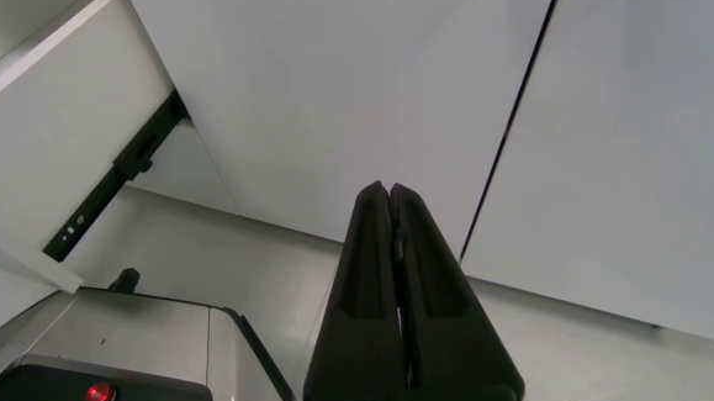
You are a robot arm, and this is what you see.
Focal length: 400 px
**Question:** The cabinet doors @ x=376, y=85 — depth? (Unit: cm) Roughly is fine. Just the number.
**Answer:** 36

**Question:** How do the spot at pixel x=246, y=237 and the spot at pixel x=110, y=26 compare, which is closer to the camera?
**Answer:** spot at pixel x=110, y=26

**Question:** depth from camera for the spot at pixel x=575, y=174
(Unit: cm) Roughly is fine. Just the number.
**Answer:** 36

